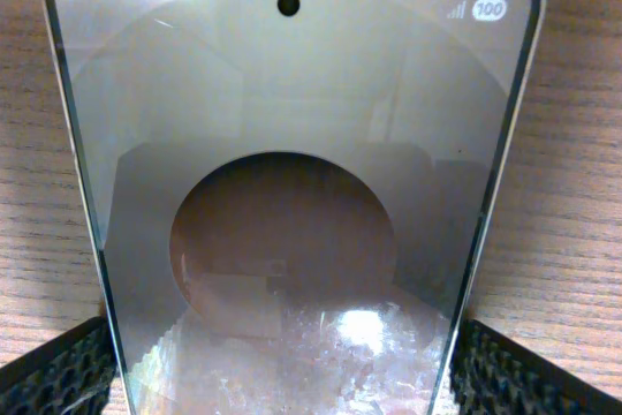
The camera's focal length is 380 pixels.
left/right + up/down from the gripper axis to the phone at (283, 173)
Measure in cm. Digits only. Positive means left and down. [0.0, -4.7]
